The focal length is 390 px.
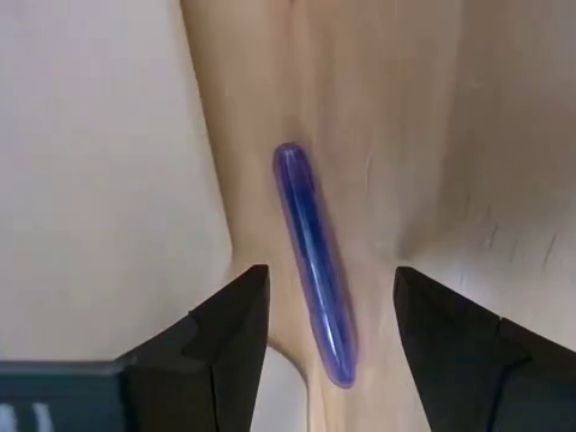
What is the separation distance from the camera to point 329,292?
12.3 centimetres

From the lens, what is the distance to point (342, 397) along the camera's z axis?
15.5 cm

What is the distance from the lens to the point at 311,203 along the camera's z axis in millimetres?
112

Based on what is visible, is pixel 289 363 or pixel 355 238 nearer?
pixel 355 238

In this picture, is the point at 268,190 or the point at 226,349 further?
the point at 268,190

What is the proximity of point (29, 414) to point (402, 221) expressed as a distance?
9.0cm

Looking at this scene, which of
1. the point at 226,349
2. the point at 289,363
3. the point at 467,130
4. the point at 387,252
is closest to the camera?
the point at 226,349

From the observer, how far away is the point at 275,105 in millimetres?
104

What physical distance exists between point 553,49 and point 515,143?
2.0 cm

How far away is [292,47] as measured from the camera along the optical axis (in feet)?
0.310

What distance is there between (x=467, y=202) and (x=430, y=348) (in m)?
0.038

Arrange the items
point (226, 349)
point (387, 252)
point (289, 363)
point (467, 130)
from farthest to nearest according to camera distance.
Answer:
point (289, 363)
point (387, 252)
point (467, 130)
point (226, 349)

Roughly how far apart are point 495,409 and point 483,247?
49mm

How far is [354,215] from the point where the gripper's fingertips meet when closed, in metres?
0.021

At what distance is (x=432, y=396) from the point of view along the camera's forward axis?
8.2cm

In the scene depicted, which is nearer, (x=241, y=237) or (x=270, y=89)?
(x=270, y=89)

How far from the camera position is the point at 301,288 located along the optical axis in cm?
13.2

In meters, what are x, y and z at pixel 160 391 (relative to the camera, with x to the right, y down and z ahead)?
(-0.013, 0.018, 0.040)

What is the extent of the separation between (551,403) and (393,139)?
65 mm

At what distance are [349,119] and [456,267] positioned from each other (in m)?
0.050

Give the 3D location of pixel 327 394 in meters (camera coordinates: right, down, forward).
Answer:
(0.016, 0.073, 0.158)

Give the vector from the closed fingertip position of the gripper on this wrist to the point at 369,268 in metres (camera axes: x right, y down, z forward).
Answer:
(0.010, -0.004, 0.009)

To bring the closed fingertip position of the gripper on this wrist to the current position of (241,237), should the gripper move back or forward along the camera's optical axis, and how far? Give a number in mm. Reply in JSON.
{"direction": "forward", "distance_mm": 23}

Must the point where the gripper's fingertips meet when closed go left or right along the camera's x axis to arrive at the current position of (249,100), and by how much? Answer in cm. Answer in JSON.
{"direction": "left", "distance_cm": 2.5}

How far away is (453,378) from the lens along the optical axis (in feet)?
0.240

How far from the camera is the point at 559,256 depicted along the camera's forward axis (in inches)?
3.66

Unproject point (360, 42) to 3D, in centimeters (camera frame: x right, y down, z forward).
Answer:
(1.7, -4.0, 8.8)
